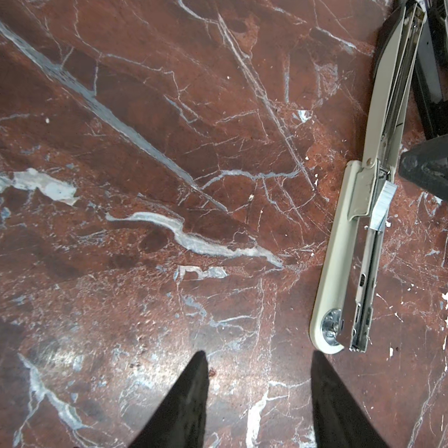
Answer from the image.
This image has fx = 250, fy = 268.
1. How much left-right adjustment before the fingers are lined up with the black stapler near (440, 85)? In m, please.
right 0.178 m
2. From the wrist camera's point of view, how high or low is the black stapler near (440, 85) relative to the gripper's aim? In m, please.
up 0.090 m
3. Going 0.084 m along the direction the fingers point: short of the black stapler near (440, 85) still? Reply YES or NO.
YES
